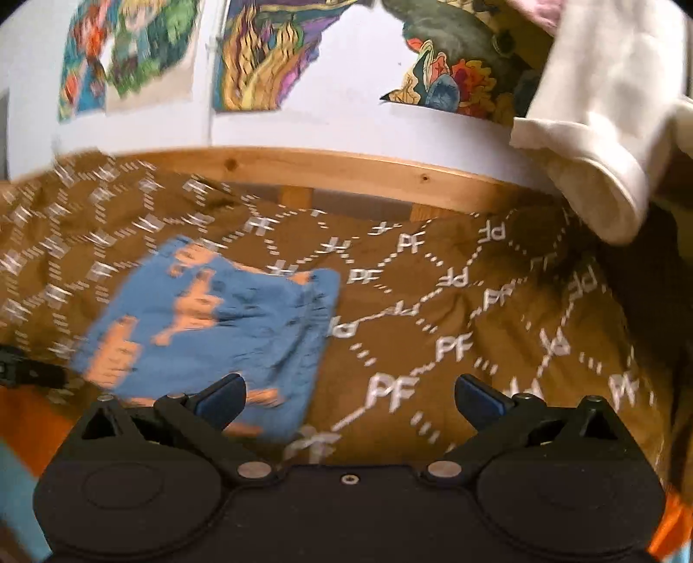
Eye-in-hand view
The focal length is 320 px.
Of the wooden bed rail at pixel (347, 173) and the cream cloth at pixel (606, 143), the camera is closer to the cream cloth.
